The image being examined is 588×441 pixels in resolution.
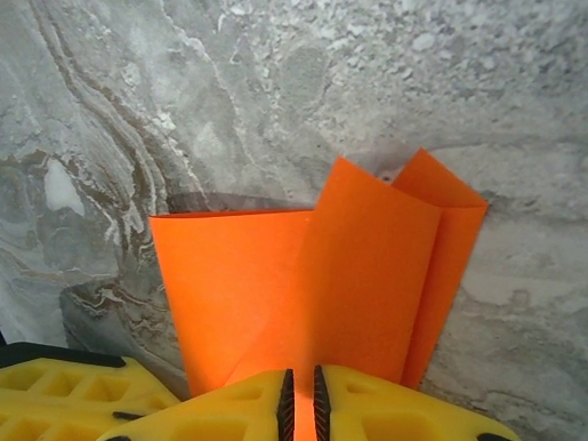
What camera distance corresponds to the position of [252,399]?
0.252ft

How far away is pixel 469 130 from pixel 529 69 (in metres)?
0.012

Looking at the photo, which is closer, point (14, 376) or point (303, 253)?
point (303, 253)

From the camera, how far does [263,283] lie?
0.321ft

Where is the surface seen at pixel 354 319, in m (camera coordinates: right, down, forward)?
(0.012, 0.019, 0.085)

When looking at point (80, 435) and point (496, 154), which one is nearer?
point (496, 154)

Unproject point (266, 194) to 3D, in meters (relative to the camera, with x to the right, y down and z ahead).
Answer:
(-0.006, -0.005, 0.096)

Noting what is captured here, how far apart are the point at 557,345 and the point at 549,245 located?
0.055 feet

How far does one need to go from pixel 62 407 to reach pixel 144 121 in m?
0.077

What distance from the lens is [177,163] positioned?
0.109m

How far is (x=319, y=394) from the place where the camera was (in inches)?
3.26

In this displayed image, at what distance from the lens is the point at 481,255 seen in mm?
73

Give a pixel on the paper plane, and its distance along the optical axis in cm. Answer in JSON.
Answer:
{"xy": [311, 277], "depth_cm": 8.6}

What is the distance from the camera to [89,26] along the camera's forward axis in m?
0.115

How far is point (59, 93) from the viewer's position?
13.0 cm

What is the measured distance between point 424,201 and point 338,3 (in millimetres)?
37

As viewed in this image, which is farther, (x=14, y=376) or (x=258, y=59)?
(x=14, y=376)

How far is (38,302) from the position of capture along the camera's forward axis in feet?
0.568
